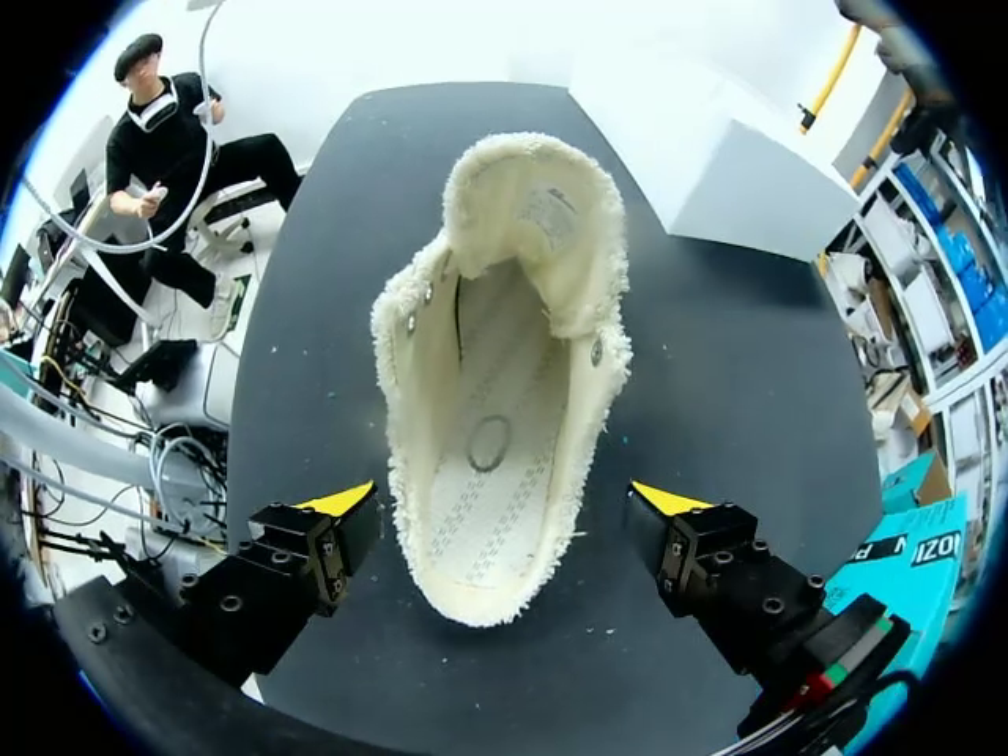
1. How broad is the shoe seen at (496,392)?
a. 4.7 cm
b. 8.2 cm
b
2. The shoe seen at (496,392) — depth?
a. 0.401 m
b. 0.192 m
b
